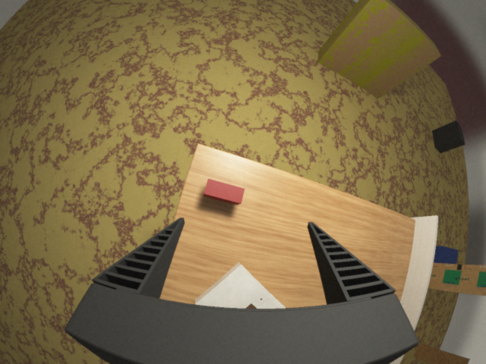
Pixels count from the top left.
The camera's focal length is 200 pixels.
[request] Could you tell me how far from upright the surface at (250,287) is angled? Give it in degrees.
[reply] 90°
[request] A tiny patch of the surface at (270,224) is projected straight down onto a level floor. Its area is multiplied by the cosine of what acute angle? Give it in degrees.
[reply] 0°
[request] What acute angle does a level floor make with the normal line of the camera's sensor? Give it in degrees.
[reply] 74°
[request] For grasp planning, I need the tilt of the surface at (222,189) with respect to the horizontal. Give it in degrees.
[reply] 0°
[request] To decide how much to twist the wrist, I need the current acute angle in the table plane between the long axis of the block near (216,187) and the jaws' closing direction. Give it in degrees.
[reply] 11°
